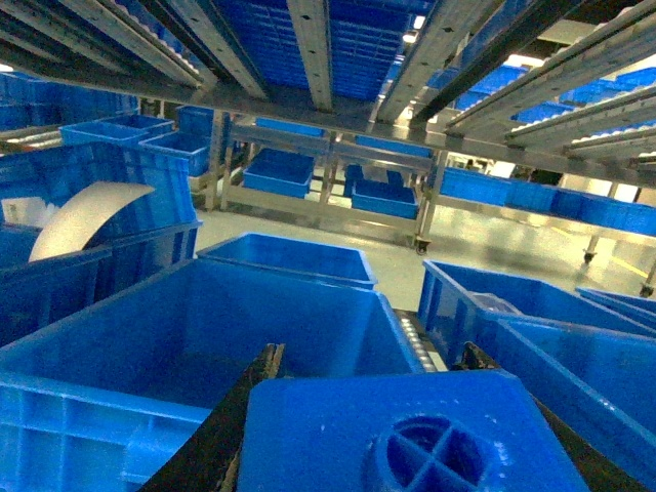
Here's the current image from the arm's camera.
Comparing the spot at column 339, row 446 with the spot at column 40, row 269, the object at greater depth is the spot at column 40, row 269.
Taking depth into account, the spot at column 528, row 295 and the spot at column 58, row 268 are 103.5 cm apart.
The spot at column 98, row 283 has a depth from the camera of 63.7 cm.
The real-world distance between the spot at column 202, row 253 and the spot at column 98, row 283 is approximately 16.6 cm.
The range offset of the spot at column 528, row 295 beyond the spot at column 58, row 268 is 57.3 cm.
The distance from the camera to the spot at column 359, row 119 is 94.6 cm.
